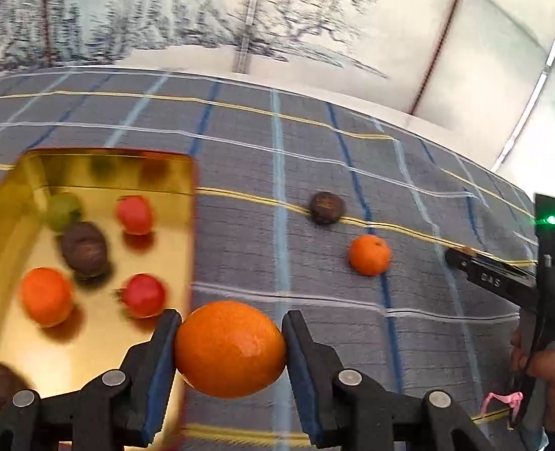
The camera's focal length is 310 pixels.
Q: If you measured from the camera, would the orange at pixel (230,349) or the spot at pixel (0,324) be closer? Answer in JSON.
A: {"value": "orange at pixel (230,349)"}
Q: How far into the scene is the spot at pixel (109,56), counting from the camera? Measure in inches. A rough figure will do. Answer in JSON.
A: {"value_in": 23}
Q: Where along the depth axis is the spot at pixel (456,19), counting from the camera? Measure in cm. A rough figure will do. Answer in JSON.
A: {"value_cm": 60}
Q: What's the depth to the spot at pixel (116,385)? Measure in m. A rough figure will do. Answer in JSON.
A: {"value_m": 0.06}
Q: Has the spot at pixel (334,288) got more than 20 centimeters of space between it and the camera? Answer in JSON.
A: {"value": true}
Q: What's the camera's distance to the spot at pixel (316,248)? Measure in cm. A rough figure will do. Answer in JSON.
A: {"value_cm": 29}
